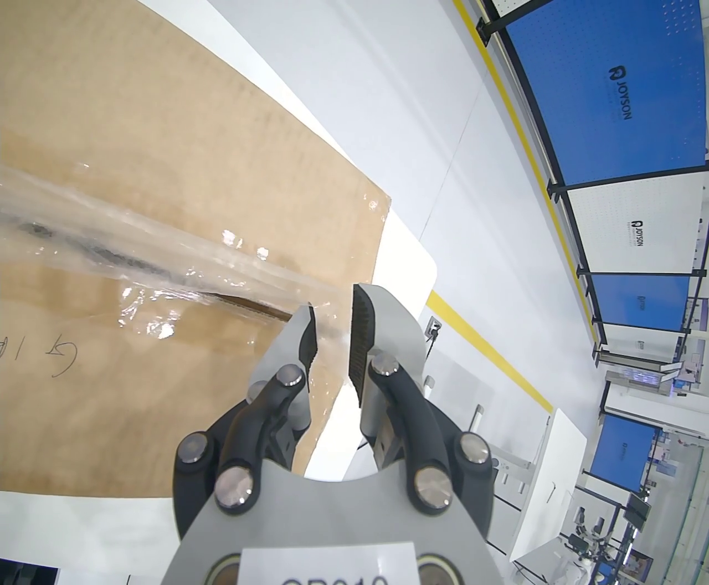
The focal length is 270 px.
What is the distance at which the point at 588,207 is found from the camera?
94.20 inches

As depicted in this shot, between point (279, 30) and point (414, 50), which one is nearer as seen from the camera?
point (279, 30)

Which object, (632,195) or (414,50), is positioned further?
(632,195)

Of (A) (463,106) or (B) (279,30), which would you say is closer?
(B) (279,30)

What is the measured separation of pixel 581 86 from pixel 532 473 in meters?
2.352

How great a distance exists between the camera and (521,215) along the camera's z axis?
200.3 cm

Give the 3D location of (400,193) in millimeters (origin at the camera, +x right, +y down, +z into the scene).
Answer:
(241, -436, 1181)

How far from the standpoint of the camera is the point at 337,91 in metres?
0.945

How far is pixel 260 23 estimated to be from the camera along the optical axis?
754mm

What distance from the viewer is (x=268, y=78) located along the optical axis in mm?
305

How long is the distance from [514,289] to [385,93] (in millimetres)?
1610

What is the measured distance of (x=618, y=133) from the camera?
174.2 cm

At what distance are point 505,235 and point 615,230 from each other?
1.676 metres

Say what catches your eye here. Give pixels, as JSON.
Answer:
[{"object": "clear tape", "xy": [166, 256]}, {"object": "box", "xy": [138, 138]}]

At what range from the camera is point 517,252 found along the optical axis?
1966mm

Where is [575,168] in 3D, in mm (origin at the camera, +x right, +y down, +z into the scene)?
(1969, -1066, 2148)

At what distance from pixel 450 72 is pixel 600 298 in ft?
12.302

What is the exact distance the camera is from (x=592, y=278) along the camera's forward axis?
3.190m
